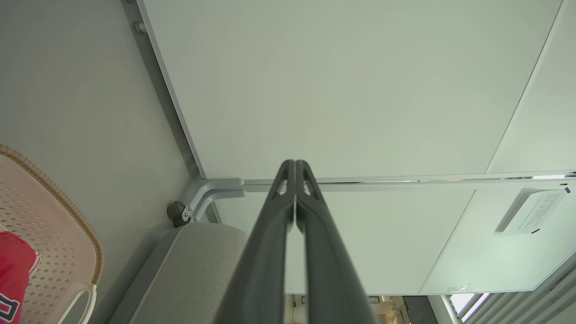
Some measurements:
- the seat at (193, 266) → the basket at (54, 197) length: 38.8 cm
- point (357, 44) → point (126, 249) length: 87.7 cm
- point (348, 182) → point (412, 169) length: 24.5 cm
- point (427, 238) → point (164, 22) length: 137.7 cm
- distance camera to point (348, 182): 89.7 cm
